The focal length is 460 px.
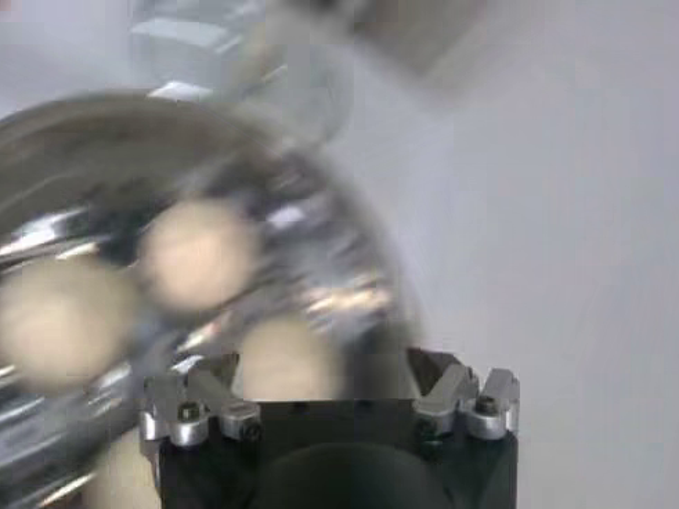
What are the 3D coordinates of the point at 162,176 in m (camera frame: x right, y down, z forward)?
(-0.123, -0.054, 0.309)

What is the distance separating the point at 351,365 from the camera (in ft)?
1.121

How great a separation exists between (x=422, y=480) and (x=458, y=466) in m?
0.019

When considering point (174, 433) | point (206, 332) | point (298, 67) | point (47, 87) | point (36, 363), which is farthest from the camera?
point (298, 67)

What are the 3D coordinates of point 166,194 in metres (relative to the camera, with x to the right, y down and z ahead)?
(-0.121, -0.042, 0.313)

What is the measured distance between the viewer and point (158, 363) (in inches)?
11.77

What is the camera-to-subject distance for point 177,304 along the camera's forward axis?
0.298 m

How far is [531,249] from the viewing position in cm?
74.5

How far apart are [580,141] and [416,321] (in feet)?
1.321

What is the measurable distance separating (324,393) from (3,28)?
50.9 cm

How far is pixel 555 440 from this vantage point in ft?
2.142

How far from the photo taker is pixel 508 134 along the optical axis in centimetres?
76.3

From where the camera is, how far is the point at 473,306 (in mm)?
706

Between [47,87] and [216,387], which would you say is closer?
[216,387]

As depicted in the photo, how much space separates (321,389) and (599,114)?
677 millimetres

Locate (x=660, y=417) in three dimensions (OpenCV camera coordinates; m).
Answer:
(0.492, 0.250, 0.719)

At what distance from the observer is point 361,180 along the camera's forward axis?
0.677 metres

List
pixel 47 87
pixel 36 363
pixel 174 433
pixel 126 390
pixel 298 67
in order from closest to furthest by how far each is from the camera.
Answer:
pixel 174 433 → pixel 36 363 → pixel 126 390 → pixel 47 87 → pixel 298 67

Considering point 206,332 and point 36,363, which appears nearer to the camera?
point 36,363

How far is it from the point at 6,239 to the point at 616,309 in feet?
2.627

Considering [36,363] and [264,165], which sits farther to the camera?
[264,165]

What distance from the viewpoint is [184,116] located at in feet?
0.940

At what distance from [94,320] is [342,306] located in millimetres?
172
